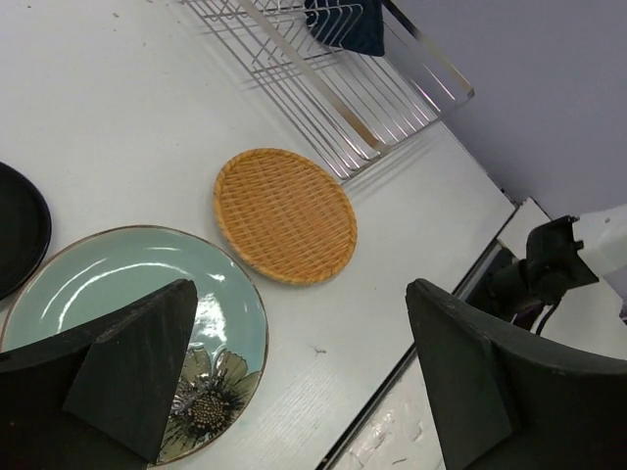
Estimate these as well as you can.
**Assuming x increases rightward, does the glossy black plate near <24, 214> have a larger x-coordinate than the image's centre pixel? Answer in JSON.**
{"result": "no"}

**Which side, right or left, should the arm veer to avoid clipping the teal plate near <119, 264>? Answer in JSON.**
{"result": "right"}

